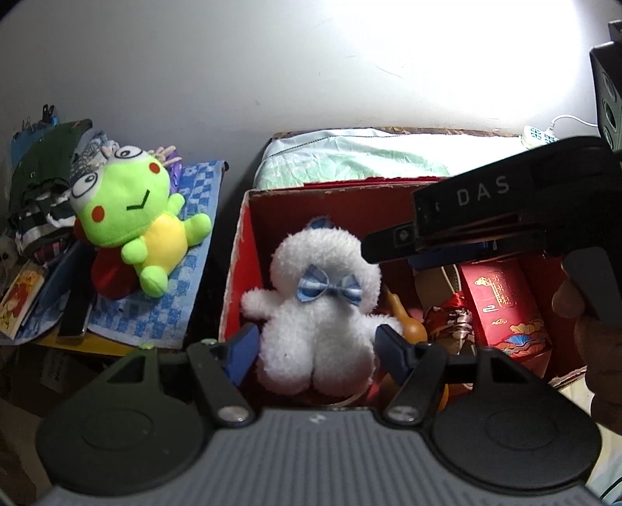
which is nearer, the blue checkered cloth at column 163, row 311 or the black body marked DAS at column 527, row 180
black body marked DAS
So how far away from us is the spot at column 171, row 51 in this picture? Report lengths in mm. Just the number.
421
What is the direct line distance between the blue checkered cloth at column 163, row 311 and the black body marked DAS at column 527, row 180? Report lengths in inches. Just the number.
15.1
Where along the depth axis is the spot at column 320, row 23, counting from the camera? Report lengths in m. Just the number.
0.419
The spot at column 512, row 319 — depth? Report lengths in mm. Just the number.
231
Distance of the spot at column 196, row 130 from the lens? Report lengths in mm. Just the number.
572
